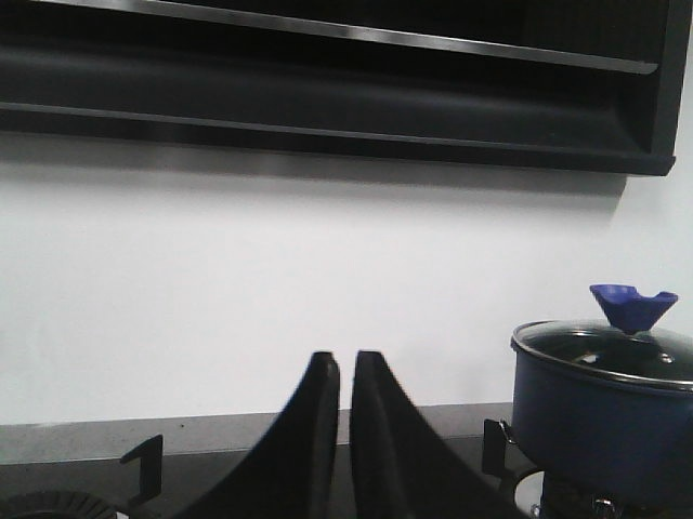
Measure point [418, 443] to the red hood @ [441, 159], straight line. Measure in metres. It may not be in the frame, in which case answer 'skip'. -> skip
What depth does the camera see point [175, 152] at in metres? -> 0.577 m
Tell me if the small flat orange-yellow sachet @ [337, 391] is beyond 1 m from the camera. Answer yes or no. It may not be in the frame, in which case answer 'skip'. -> skip
